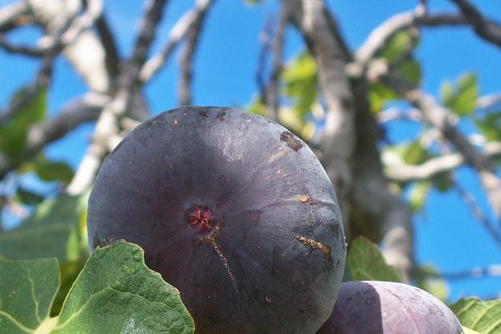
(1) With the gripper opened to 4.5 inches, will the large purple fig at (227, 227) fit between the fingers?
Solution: Yes.
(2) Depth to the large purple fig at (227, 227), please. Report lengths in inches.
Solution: Depth: 8.7 inches.
